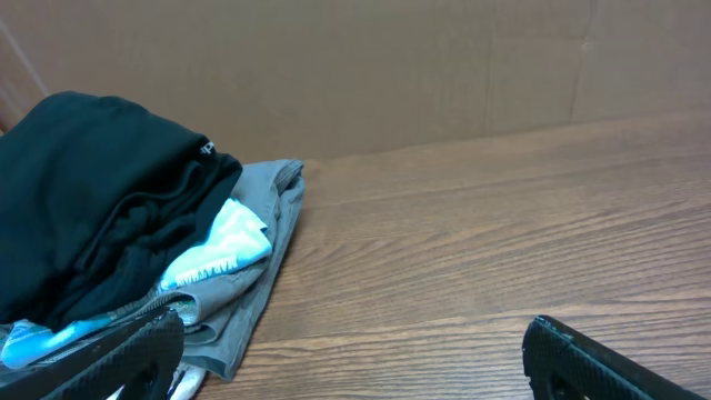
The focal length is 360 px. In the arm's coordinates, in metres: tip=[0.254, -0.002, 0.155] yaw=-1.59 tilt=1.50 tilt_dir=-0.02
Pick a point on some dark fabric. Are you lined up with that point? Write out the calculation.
Dark fabric: at (117, 181)
Where the gripper would land if lowered straight down: below the picture
Error right in the picture ≈ -0.182 m
Error up in the picture ≈ 0.173 m
Picture right, in the arm's axes = (cos(yaw), sin(yaw)) = (cos(-1.59), sin(-1.59)) = (-0.019, -1.000)
Picture up, in the arm's axes = (-sin(yaw), cos(yaw)) = (1.000, -0.019)
Move = error right × picture right + error up × picture up = -0.182 × (-0.019, -1.000) + 0.173 × (1.000, -0.019) = (0.176, 0.179) m
Goal = tip + move = (0.254, -0.002) + (0.176, 0.179) = (0.430, 0.177) m
Distance to move = √(0.176² + 0.179²) = 0.251 m
Lined up (within 0.02 m)? 0.251 ≥ 0.02, so no
